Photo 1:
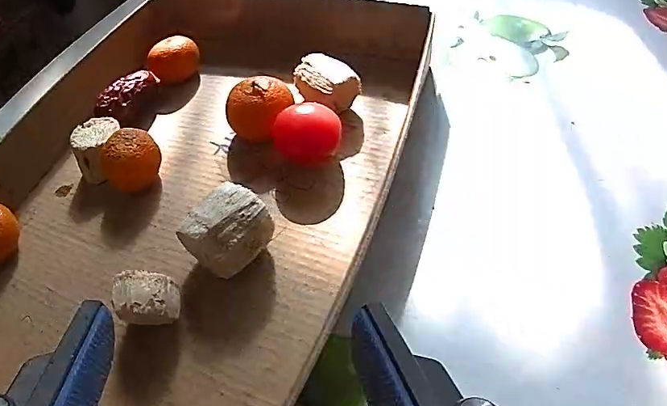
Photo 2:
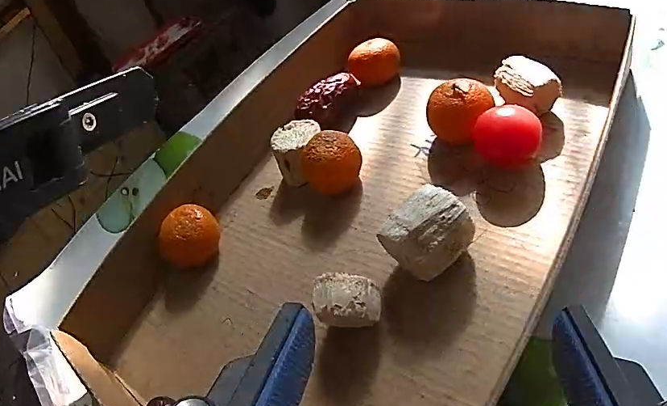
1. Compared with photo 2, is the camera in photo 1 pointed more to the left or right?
right
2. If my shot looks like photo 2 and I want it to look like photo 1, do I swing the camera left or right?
right
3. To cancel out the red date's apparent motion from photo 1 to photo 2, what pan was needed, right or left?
right
